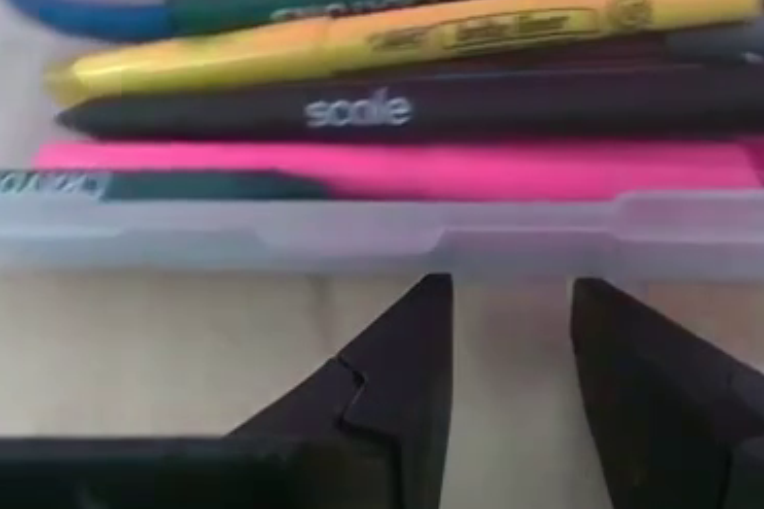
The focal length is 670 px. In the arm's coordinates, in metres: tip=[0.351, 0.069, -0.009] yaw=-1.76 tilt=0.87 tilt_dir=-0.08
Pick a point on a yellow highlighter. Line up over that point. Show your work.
Yellow highlighter: at (408, 34)
Spot straight below the gripper: (518, 315)
Gap right in the image ≈ -0.015 m
Gap up in the image ≈ 0.039 m
Image right, in the arm's axes = (cos(yaw), sin(yaw)) = (cos(-1.76), sin(-1.76)) = (-0.188, -0.982)
Image up, in the arm's axes = (-sin(yaw), cos(yaw)) = (0.982, -0.188)
Move = gap right × image right + gap up × image up = -0.015 × (-0.188, -0.982) + 0.039 × (0.982, -0.188) = (0.041, 0.007) m
New position = tip + move = (0.351, 0.069) + (0.041, 0.007) = (0.392, 0.076) m
Length of the move = √(0.041² + 0.007²) = 0.042 m
Already lined up (within 0.02 m)? 0.042 ≥ 0.02, so no
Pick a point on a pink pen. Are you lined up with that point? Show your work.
Pink pen: at (433, 165)
Spot straight below the gripper: (518, 315)
Gap right in the image ≈ -0.012 m
Gap up in the image ≈ 0.019 m
Image right, in the arm's axes = (cos(yaw), sin(yaw)) = (cos(-1.76), sin(-1.76)) = (-0.188, -0.982)
Image up, in the arm's axes = (-sin(yaw), cos(yaw)) = (0.982, -0.188)
Move = gap right × image right + gap up × image up = -0.012 × (-0.188, -0.982) + 0.019 × (0.982, -0.188) = (0.021, 0.008) m
New position = tip + move = (0.351, 0.069) + (0.021, 0.008) = (0.372, 0.077) m
Length of the move = √(0.021² + 0.008²) = 0.022 m
Lined up (within 0.02 m)? 0.022 ≥ 0.02, so no
